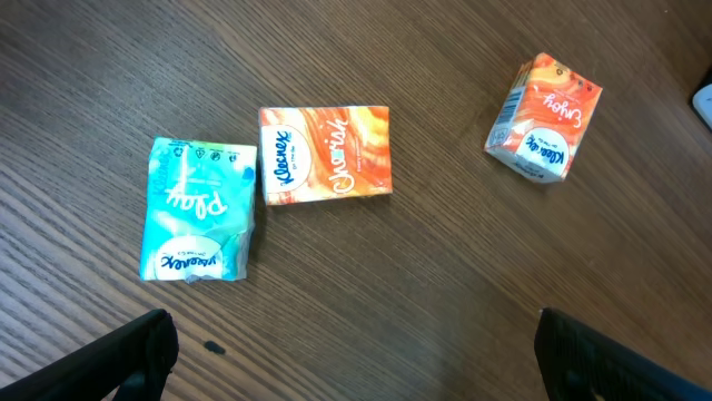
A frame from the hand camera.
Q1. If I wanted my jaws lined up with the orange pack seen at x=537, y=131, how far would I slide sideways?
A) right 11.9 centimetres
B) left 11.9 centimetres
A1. A

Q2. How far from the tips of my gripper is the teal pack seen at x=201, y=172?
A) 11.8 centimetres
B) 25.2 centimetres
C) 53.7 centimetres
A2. A

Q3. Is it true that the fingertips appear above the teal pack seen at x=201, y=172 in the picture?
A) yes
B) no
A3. B

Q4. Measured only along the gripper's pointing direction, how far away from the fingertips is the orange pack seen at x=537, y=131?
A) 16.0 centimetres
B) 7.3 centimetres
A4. A

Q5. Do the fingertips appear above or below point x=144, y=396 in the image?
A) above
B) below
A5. A

